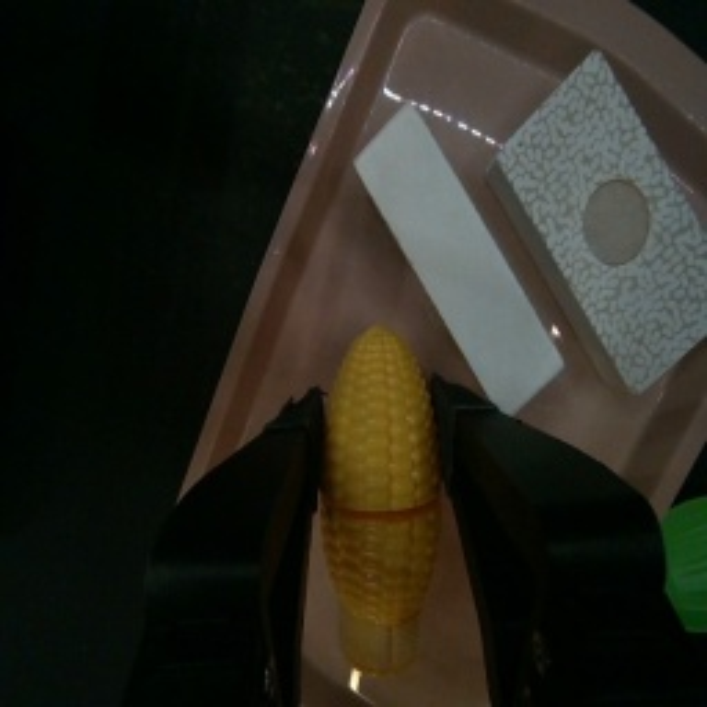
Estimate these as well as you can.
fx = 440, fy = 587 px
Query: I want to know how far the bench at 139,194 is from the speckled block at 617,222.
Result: Best guess: 6.9 inches.
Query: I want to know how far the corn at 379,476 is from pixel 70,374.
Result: Best guess: 5.9 inches.
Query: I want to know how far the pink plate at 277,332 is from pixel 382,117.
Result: Best guess: 2.8 inches.
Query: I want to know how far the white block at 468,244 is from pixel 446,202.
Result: Best guess: 0.5 inches.
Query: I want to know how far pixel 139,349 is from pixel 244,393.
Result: Best guess: 2.1 inches.
